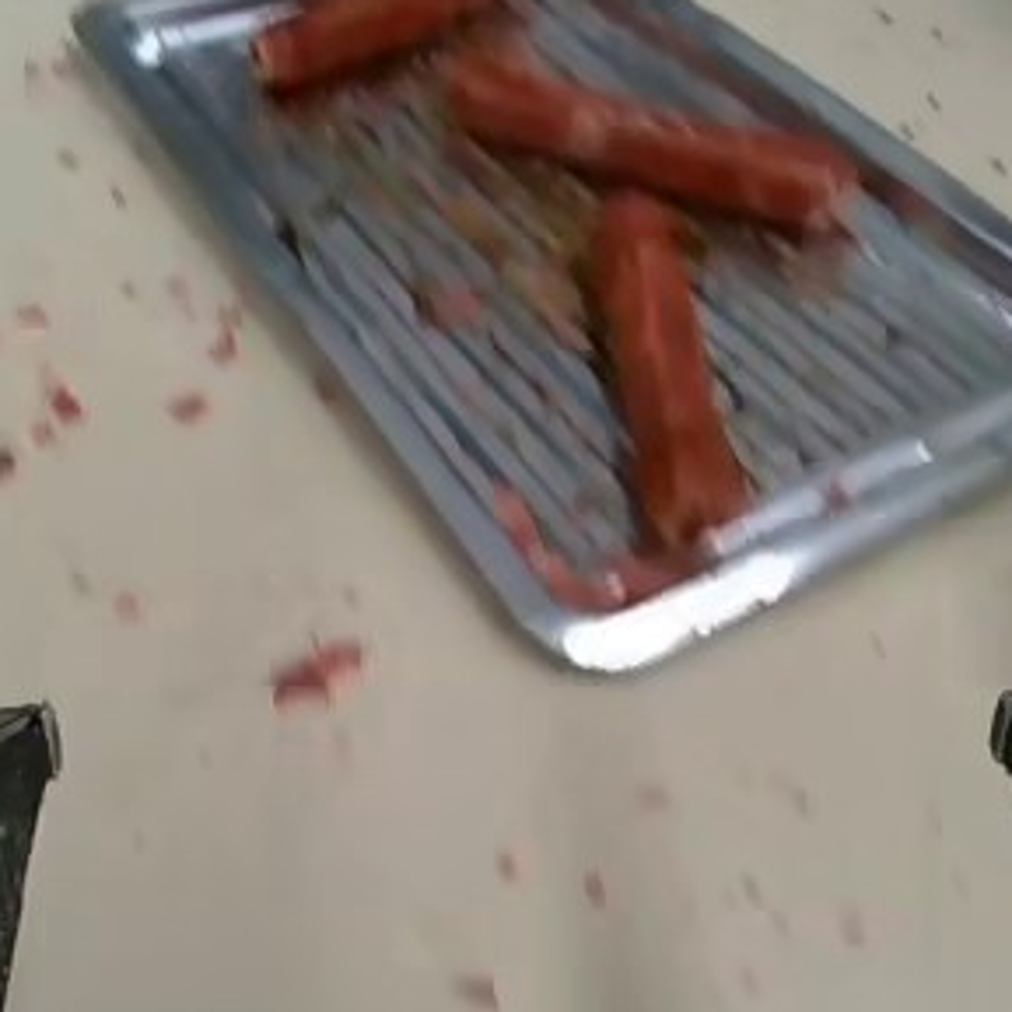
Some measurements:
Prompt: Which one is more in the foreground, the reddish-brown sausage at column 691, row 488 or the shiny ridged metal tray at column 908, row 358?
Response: reddish-brown sausage

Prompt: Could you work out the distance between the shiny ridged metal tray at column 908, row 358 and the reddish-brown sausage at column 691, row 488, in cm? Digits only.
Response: 6.8

